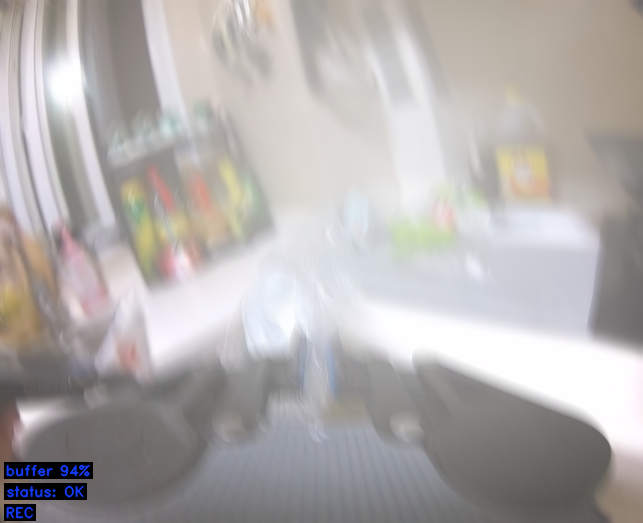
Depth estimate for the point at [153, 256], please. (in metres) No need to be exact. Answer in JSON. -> {"answer_m": 0.70}
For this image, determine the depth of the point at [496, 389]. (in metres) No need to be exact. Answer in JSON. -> {"answer_m": 0.07}
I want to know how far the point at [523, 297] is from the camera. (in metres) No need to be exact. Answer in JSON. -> {"answer_m": 0.25}
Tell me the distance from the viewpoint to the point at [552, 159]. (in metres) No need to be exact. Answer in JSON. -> {"answer_m": 0.43}
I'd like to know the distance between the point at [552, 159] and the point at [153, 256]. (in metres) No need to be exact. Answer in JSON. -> {"answer_m": 0.94}
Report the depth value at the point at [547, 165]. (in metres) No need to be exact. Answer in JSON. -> {"answer_m": 0.43}
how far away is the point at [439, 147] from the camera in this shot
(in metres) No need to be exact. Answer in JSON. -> {"answer_m": 0.58}
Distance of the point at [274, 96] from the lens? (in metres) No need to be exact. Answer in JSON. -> {"answer_m": 0.63}
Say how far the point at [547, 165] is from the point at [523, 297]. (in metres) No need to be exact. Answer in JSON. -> {"answer_m": 0.36}
